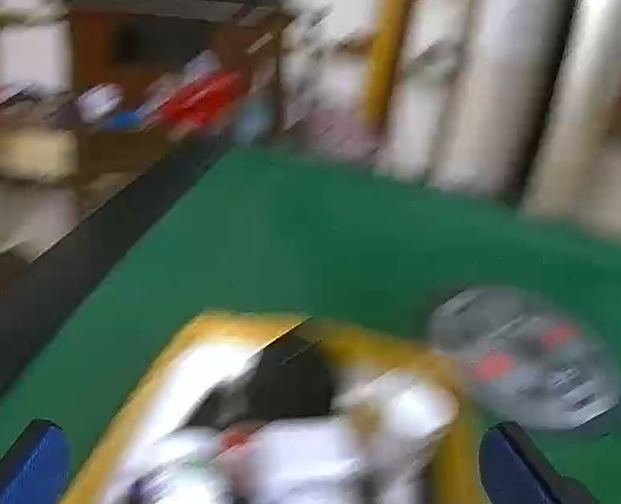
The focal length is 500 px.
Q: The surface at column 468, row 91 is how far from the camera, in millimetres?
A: Roughly 2215 millimetres.
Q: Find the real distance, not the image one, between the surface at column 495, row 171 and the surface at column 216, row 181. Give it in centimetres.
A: Somewhere around 199.4 centimetres.
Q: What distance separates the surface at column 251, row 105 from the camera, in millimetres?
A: Depth: 2001 millimetres.
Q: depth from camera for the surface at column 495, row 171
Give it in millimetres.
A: The camera is 2325 millimetres from the surface at column 495, row 171.
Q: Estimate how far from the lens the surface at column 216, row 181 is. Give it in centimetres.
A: Estimated at 65.3 centimetres.
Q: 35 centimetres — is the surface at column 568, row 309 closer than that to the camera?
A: no
